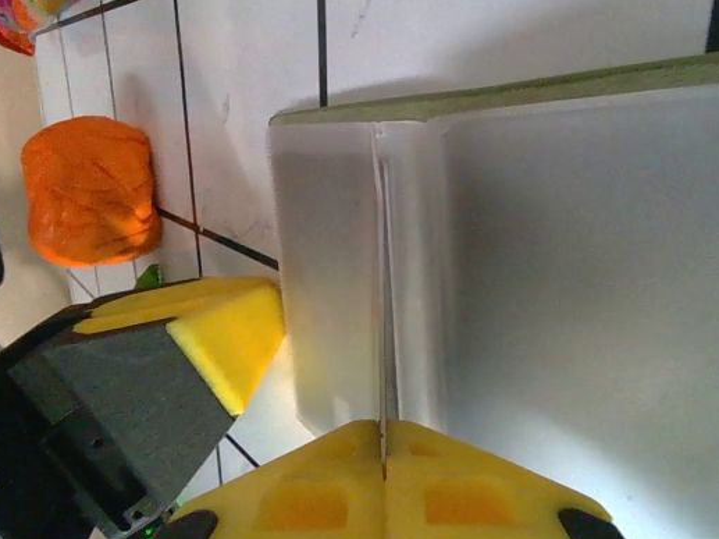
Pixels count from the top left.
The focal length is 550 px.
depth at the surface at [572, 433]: 10 cm
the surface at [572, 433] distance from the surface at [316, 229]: 8 cm
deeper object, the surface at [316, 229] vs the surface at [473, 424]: the surface at [316, 229]
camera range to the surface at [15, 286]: 55 cm
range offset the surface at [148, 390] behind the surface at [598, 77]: 7 cm
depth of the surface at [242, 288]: 18 cm
